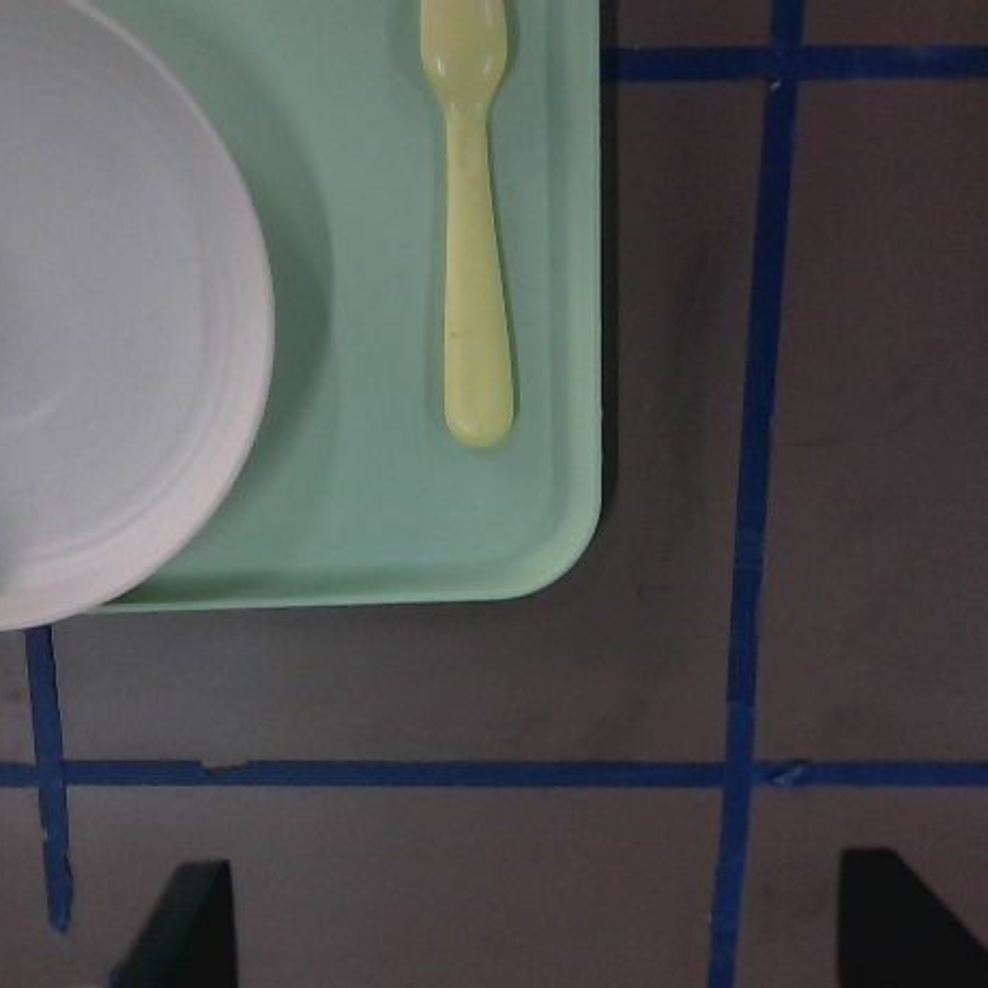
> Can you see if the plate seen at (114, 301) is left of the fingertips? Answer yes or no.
yes
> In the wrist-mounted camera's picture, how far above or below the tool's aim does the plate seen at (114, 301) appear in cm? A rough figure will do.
11 centimetres up
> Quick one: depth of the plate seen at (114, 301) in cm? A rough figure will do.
approx. 31 centimetres
